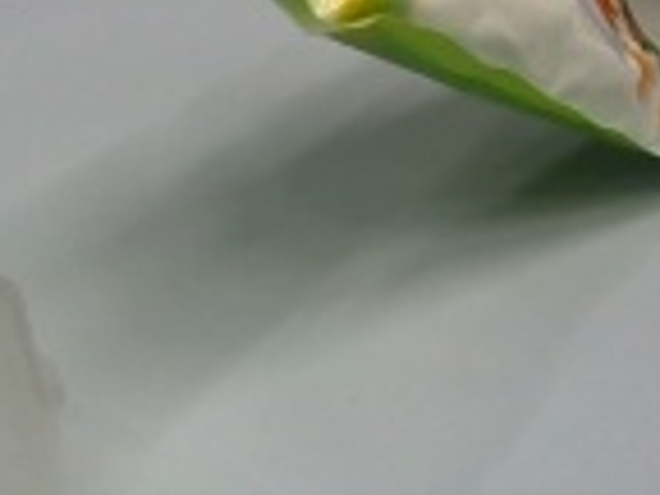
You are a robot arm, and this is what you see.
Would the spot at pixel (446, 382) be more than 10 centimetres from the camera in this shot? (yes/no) Yes.
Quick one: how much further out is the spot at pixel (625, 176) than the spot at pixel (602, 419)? Roughly 10.9 centimetres.
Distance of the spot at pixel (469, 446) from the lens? Roughly 25.0 centimetres.
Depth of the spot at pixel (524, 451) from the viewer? Roughly 24.8 centimetres.
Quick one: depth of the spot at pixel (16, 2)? Roughly 62.7 centimetres.
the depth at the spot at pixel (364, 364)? Roughly 28.1 centimetres.
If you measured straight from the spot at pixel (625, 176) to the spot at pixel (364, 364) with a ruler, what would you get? Roughly 14.1 centimetres.
